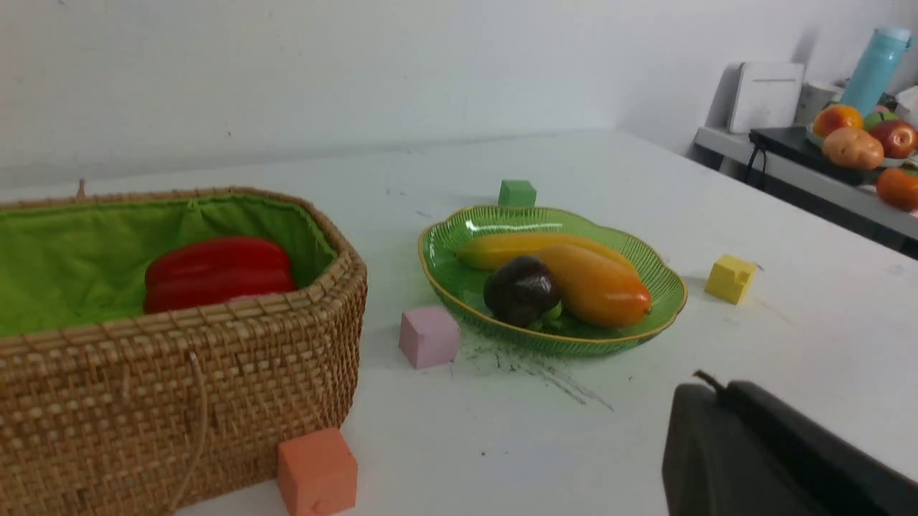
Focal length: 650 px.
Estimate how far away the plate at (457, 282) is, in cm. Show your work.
Real size ≈ 24.1 cm
Opposite edges: (421, 235), (671, 323)
Size in the image = √((671 − 421)² + (323 − 235)²) = 265 px
Distance from the camera = focal length × real size / size in the image = 650 × 24.1 / 265 = 59.1 cm
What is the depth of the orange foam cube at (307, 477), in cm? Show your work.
Real size ≈ 4.7 cm
Opposite edges: (279, 487), (355, 462)
Size in the image = √((355 − 279)² + (487 − 462)²) = 80 px
Distance from the camera = focal length × real size / size in the image = 650 × 4.7 / 80 = 38.2 cm
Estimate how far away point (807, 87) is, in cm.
133.2
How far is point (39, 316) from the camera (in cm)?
41.7
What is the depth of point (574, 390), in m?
0.50
